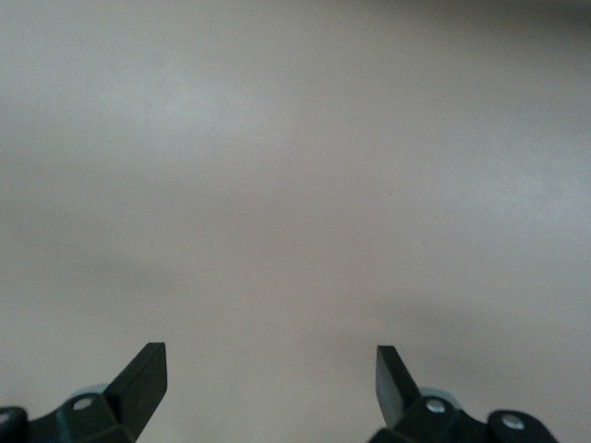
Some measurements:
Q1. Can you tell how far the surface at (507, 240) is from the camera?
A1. 52.5 cm

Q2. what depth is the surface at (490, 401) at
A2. 54.8 cm

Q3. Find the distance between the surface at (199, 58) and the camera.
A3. 52.6 cm

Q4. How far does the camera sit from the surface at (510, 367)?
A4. 54.1 cm

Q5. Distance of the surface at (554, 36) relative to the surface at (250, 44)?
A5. 42.8 cm

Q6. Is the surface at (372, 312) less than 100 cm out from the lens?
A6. yes

